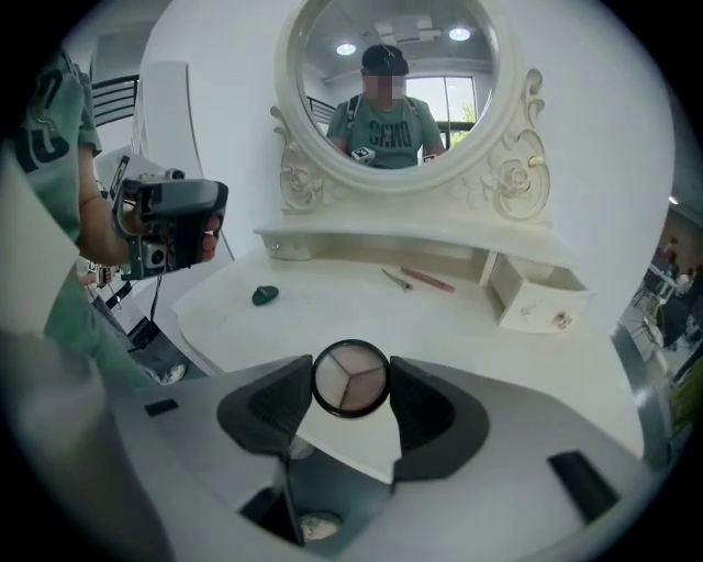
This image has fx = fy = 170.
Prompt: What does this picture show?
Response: A gripper holds a small round palette with three pale sections in front of a white vanity table with an ornate mirror, which reflects a person in a green shirt and dark cap.

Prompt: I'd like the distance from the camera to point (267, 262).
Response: Roughly 446 mm

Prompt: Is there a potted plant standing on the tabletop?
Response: No, there is no potted plant on the tabletop.

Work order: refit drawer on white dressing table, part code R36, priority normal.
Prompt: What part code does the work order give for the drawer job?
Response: R36

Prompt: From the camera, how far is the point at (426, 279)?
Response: Roughly 297 mm

